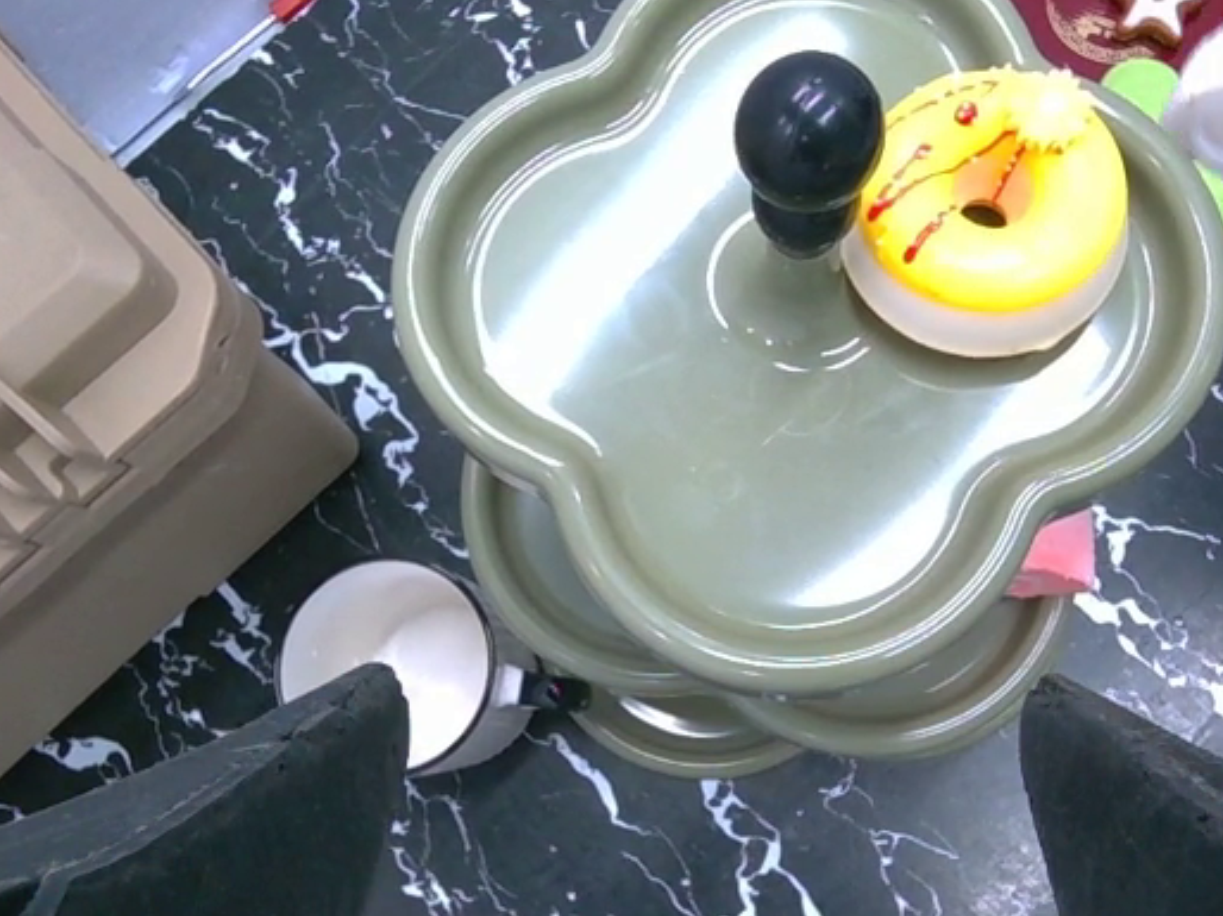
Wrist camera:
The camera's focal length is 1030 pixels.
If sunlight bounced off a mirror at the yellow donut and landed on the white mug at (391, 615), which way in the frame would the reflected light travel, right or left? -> left
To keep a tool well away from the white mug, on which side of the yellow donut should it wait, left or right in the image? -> right
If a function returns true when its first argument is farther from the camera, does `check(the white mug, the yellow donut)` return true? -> yes
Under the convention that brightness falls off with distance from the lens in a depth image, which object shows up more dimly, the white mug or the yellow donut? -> the white mug
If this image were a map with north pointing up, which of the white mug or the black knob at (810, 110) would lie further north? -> the black knob
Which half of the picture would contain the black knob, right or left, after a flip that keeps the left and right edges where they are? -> right
